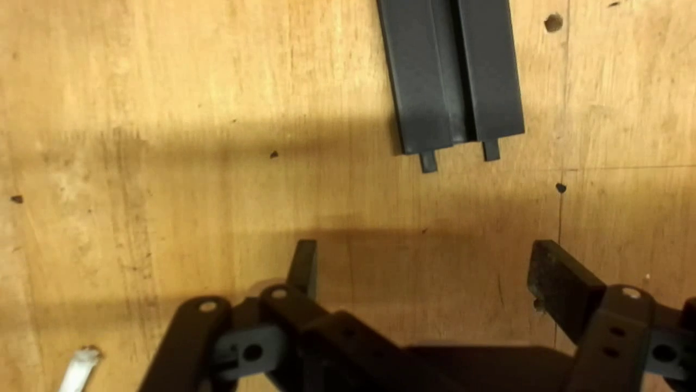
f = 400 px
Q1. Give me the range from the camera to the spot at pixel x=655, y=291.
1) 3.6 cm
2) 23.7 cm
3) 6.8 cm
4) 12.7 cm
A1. 2)

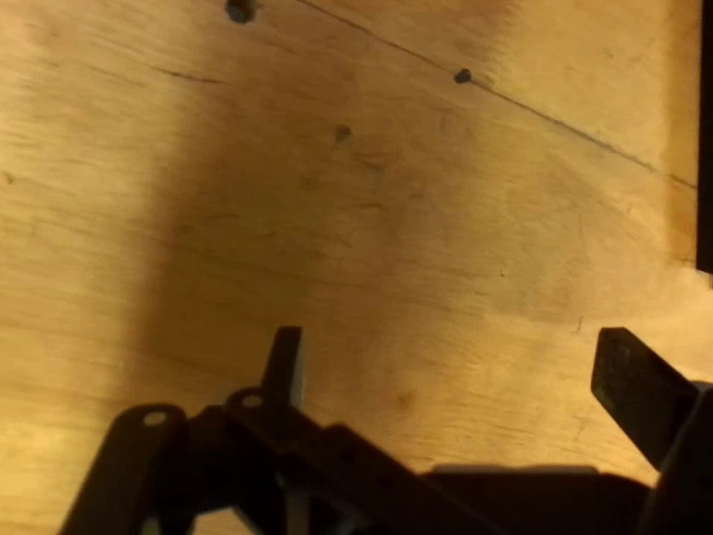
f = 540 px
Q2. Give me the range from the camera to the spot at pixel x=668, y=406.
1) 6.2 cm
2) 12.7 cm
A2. 2)

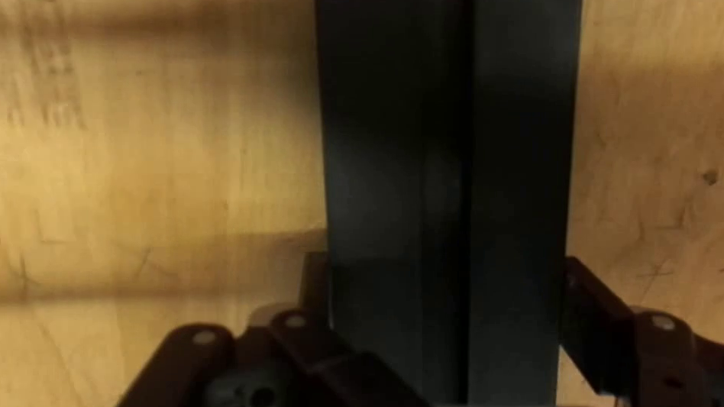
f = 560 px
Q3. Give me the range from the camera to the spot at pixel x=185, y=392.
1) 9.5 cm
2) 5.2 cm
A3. 1)

